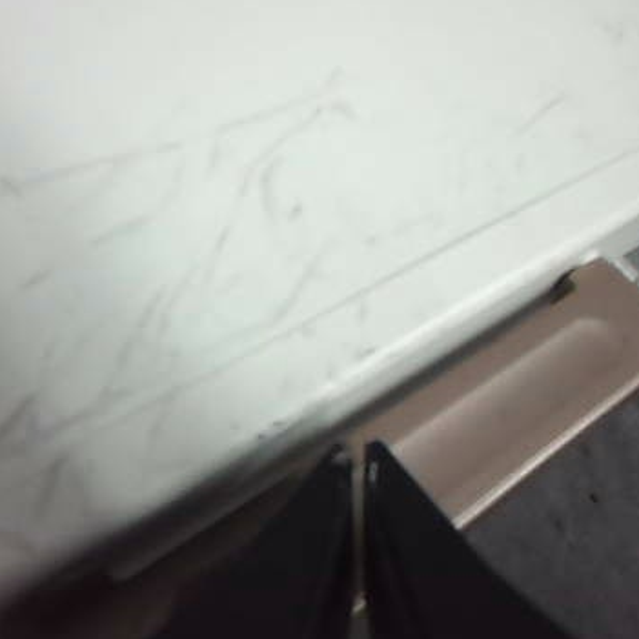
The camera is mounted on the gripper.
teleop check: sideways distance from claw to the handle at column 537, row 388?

Right: 3.3 cm.

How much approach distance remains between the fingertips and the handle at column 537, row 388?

2.3 cm.

